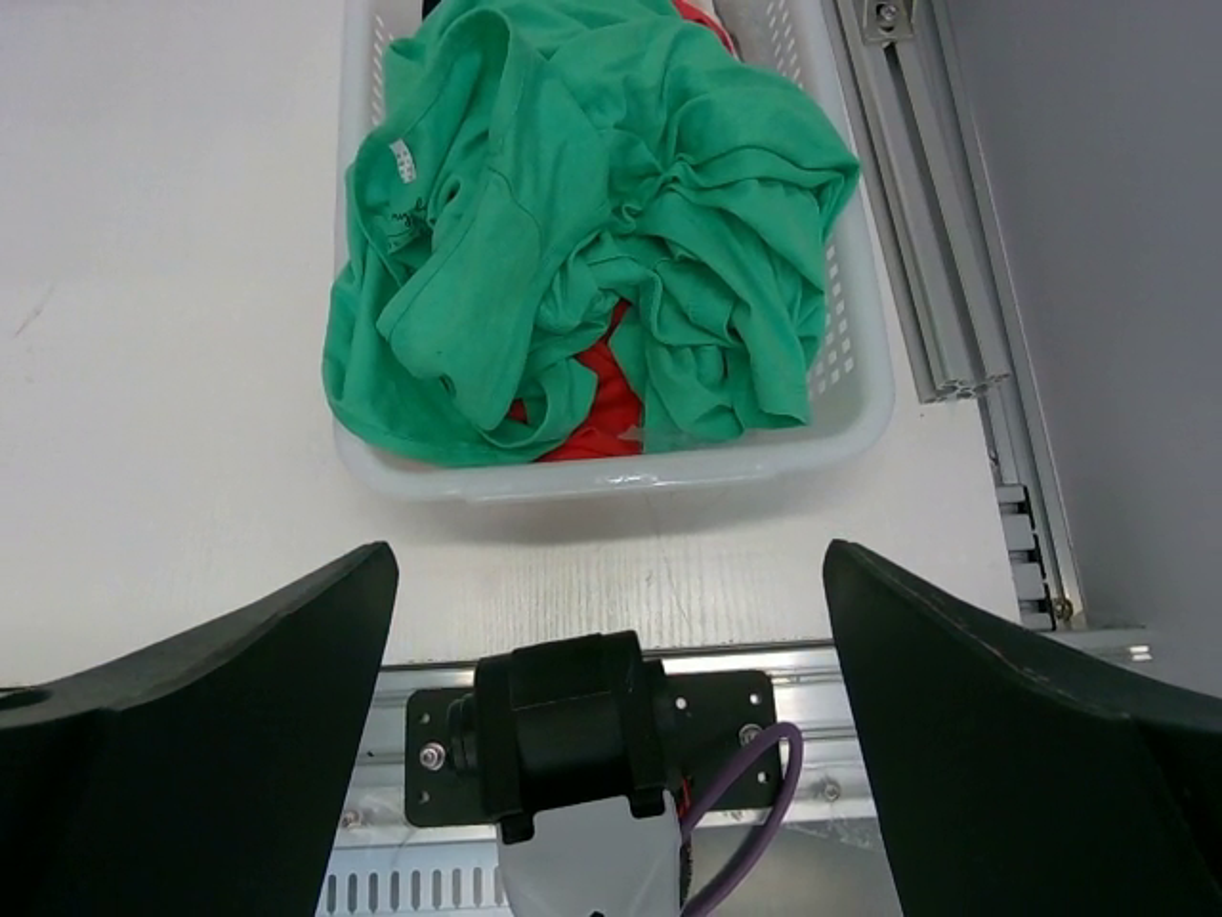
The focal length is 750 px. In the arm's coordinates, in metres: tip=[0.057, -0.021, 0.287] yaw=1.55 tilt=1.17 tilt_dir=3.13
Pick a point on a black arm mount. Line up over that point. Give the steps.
Black arm mount: pixel (573, 736)
Where the gripper would land: (616, 642)
Gap right in the picture ≈ -0.014 m
Gap up in the picture ≈ -0.041 m
Picture right, in the arm's axes = (cos(yaw), sin(yaw)) = (cos(1.55), sin(1.55)) = (0.021, 1.000)
Picture up, in the arm's axes = (-sin(yaw), cos(yaw)) = (-1.000, 0.021)
Move = gap right × picture right + gap up × picture up = -0.014 × (0.021, 1.000) + (-0.041) × (-1.000, 0.021) = (0.041, -0.015) m
Target = tip + move = (0.057, -0.021) + (0.041, -0.015) = (0.098, -0.036) m
Length of the move = √(0.041² + (-0.015)²) = 0.044 m
Already lined up (within 0.02 m)? 0.044 ≥ 0.02, so no
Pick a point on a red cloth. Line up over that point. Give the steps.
Red cloth: pixel (610, 411)
Where the gripper would land: (616, 642)
Gap right in the picture ≈ -0.003 m
Gap up in the picture ≈ 0.114 m
Picture right, in the arm's axes = (cos(yaw), sin(yaw)) = (cos(1.55), sin(1.55)) = (0.021, 1.000)
Picture up, in the arm's axes = (-sin(yaw), cos(yaw)) = (-1.000, 0.021)
Move = gap right × picture right + gap up × picture up = -0.003 × (0.021, 1.000) + 0.114 × (-1.000, 0.021) = (-0.114, -0.001) m
Target = tip + move = (0.057, -0.021) + (-0.114, -0.001) = (-0.057, -0.022) m
Length of the move = √((-0.114)² + (-0.001)²) = 0.114 m
Already lined up (within 0.02 m)? 0.114 ≥ 0.02, so no
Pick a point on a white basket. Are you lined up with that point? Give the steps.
White basket: pixel (631, 472)
Where the gripper would land: (616, 642)
Gap right in the picture ≈ 0.008 m
Gap up in the picture ≈ 0.068 m
Picture right, in the arm's axes = (cos(yaw), sin(yaw)) = (cos(1.55), sin(1.55)) = (0.021, 1.000)
Picture up, in the arm's axes = (-sin(yaw), cos(yaw)) = (-1.000, 0.021)
Move = gap right × picture right + gap up × picture up = 0.008 × (0.021, 1.000) + 0.068 × (-1.000, 0.021) = (-0.068, 0.009) m
Target = tip + move = (0.057, -0.021) + (-0.068, 0.009) = (-0.011, -0.012) m
Length of the move = √((-0.068)² + 0.009²) = 0.069 m
Lined up (within 0.02 m)? 0.069 ≥ 0.02, so no
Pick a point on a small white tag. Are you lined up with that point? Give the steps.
Small white tag: pixel (401, 157)
Where the gripper would land: (616, 642)
Gap right in the picture ≈ -0.092 m
Gap up in the picture ≈ 0.195 m
Picture right, in the arm's axes = (cos(yaw), sin(yaw)) = (cos(1.55), sin(1.55)) = (0.021, 1.000)
Picture up, in the arm's axes = (-sin(yaw), cos(yaw)) = (-1.000, 0.021)
Move = gap right × picture right + gap up × picture up = -0.092 × (0.021, 1.000) + 0.195 × (-1.000, 0.021) = (-0.197, -0.088) m
Target = tip + move = (0.057, -0.021) + (-0.197, -0.088) = (-0.140, -0.109) m
Length of the move = √((-0.197)² + (-0.088)²) = 0.216 m
Lined up (within 0.02 m)? 0.216 ≥ 0.02, so no
